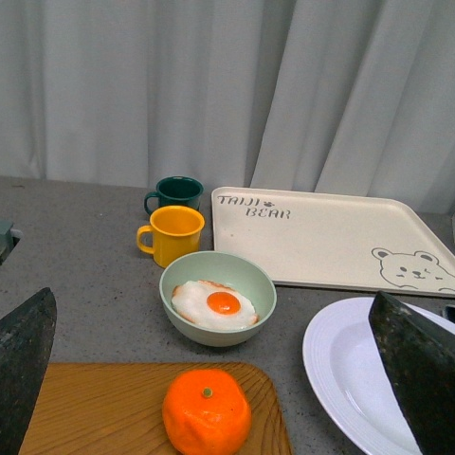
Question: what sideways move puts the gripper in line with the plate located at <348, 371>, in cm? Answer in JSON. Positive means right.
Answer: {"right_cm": 17.7}

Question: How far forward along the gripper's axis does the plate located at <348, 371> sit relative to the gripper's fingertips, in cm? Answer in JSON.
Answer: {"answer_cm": 19.8}

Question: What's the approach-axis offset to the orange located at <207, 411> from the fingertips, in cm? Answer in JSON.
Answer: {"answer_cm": 10.7}

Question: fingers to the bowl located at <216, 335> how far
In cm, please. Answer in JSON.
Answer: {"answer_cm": 29.7}

